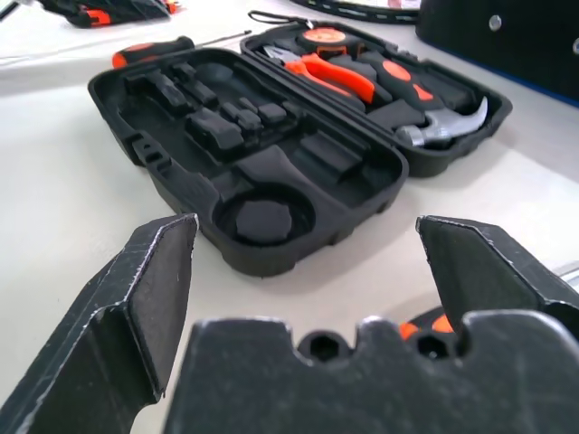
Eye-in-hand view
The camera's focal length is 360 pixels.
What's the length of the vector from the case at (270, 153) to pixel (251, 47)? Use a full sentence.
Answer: Measured in 3D, the distance from the case at (270, 153) to pixel (251, 47) is 19.1 cm.
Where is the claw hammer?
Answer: The hammer is in the far half of the open case, next to the pliers.
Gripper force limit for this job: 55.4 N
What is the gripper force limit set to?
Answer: 55.4 N
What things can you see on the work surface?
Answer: An open tool case, pliers, a hammer, a screwdriver
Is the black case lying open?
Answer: Yes, it's open
